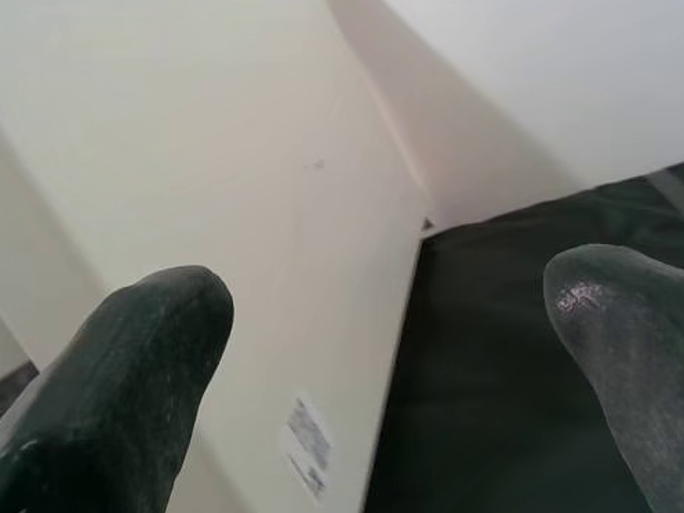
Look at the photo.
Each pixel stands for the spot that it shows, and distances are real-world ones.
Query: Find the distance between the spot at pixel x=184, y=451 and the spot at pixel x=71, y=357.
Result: Estimated: 2.3 cm.
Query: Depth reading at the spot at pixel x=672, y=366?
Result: The depth is 6.9 cm.
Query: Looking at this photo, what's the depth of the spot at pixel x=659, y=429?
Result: Looks like 7.2 cm.
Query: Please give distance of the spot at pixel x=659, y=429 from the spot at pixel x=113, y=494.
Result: That's roughly 6.6 cm.
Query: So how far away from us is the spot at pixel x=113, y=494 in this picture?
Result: The depth is 6.3 cm.
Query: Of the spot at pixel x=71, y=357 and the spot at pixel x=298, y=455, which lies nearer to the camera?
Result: the spot at pixel x=71, y=357
